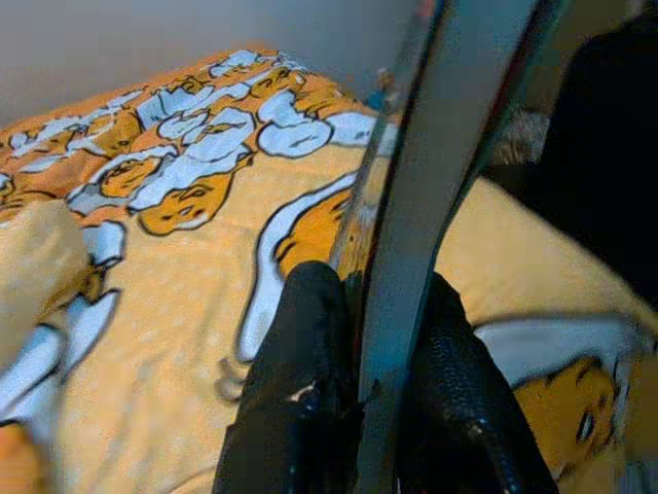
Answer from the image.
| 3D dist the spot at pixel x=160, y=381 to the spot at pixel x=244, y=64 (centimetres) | 94.2 |
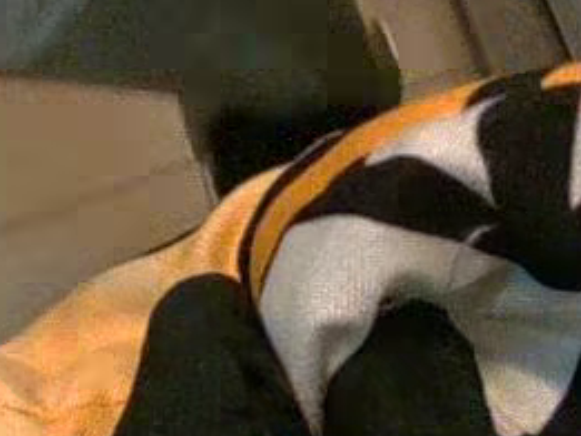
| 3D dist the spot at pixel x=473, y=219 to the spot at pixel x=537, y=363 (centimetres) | 2.2 |
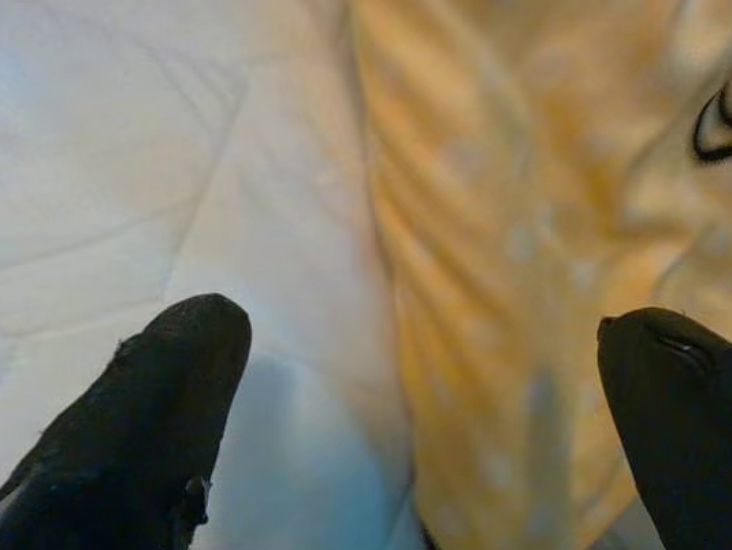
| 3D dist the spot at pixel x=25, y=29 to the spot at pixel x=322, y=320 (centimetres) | 13.7 |
